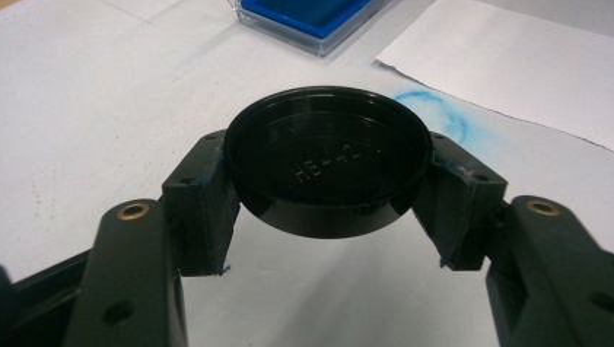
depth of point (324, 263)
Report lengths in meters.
Roughly 0.141m
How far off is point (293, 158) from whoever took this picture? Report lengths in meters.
Roughly 0.096m
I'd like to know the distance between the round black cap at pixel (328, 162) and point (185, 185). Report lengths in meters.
Roughly 0.042m
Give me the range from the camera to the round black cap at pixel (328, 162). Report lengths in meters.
Roughly 0.096m
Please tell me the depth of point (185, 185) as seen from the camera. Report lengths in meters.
Roughly 0.073m
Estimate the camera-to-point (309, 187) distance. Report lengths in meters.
Roughly 0.093m
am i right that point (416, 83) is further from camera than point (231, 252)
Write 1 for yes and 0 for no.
1
